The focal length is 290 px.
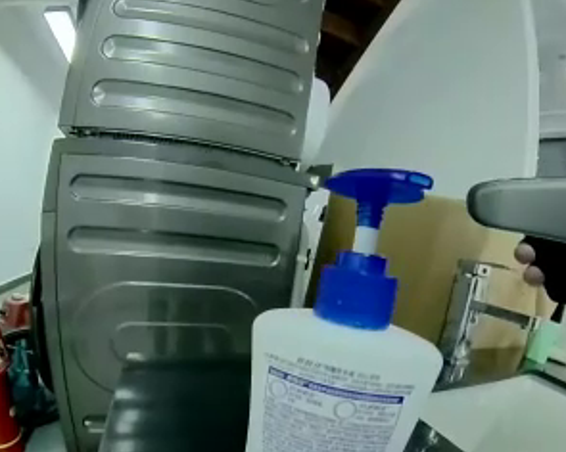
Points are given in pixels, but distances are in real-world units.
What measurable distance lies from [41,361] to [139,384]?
0.445m

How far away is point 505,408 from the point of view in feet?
0.943

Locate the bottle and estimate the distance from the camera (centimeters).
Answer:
(340, 380), 8.8 centimeters

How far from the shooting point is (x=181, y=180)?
53.5 cm

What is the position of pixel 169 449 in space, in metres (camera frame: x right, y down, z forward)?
(-0.079, 0.148, 0.148)

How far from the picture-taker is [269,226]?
1.979 ft

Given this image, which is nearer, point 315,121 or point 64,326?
point 64,326

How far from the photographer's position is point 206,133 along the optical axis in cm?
54.9

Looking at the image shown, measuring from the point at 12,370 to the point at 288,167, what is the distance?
1.141 metres

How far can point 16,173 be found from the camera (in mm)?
2197

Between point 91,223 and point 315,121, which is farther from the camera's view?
point 315,121

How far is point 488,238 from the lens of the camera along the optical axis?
0.478m

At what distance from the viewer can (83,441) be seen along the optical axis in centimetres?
44.2

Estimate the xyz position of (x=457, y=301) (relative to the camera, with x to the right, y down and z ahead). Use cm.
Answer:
(29.1, 11.0, 43.0)

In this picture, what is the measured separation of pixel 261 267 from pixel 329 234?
324 millimetres

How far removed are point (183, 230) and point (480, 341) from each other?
647mm

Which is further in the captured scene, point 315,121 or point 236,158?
point 315,121

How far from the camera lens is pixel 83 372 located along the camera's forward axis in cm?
45.4
